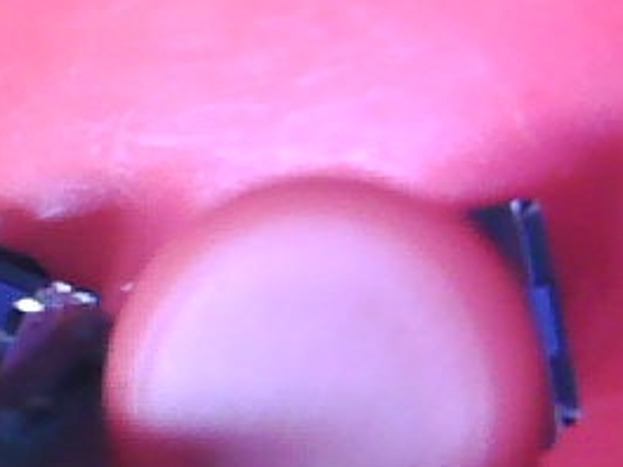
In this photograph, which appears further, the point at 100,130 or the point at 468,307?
the point at 100,130

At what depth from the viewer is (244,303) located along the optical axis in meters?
0.101

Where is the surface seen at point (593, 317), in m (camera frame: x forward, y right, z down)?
(0.170, 0.041, 0.012)

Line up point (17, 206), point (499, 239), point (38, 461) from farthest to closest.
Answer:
point (17, 206) > point (499, 239) > point (38, 461)

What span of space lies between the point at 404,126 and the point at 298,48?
21 mm

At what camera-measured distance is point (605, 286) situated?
169 mm

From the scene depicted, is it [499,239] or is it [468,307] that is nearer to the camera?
[468,307]

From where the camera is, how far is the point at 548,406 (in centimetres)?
10.6

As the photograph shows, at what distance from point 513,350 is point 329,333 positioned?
0.015 metres

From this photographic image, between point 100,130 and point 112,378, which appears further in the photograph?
point 100,130

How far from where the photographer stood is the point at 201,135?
0.597ft

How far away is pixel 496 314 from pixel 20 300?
8.7 centimetres

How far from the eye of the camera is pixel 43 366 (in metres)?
0.104

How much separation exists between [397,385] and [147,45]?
10.1 centimetres

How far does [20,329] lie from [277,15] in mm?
59

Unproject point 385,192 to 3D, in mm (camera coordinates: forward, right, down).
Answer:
(101, 6, -4)

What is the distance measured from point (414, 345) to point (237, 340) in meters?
0.015

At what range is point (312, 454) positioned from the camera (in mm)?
100

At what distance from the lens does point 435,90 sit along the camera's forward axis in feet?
0.572

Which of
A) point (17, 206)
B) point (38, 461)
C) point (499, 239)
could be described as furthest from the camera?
point (17, 206)

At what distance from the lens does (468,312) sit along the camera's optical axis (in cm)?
9.7

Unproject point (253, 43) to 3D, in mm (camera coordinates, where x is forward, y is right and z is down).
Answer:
(180, -9, -30)

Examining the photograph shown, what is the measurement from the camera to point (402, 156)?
0.175 metres
